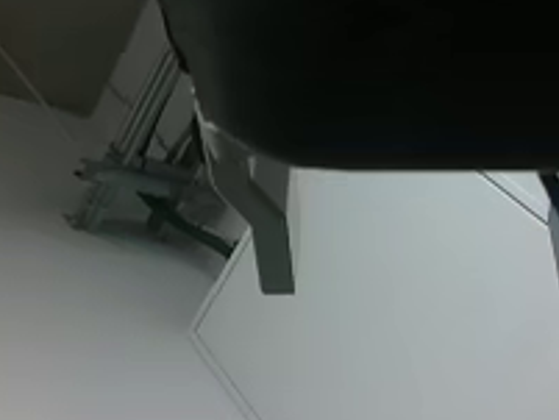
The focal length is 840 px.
[request] Depth reading at the spot at column 276, row 351? (Unit: centimeters) Roughly is fine. Answer in JSON.
[reply] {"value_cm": 166}
[request] How far is the spot at column 407, row 198 from me, looking through this camera? (Unit: centimeters) Roughly is fine. Answer in JSON.
[reply] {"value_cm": 149}
[request] Is the spot at column 12, row 157 more in the foreground than the spot at column 20, row 260? Answer in JSON.
[reply] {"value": false}
[request] So how far away from us is the spot at column 385, row 62 in this picture? (Unit: centimeters) Roughly is fine. Answer in JSON.
[reply] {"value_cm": 8}
[request] For this image, determine the depth of the spot at column 51, row 95. (Unit: centimeters) Roughly is fine. Answer in JSON.
[reply] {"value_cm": 263}
[request] Let me know the depth of the spot at column 179, row 146. (Unit: centimeters) Roughly is fine. Answer in JSON.
[reply] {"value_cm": 216}
[request] Calculate the distance from the spot at column 179, row 146 to the spot at column 51, row 95. (Unit: centimeters) Roughly is fine. Answer in JSON.
[reply] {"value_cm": 66}
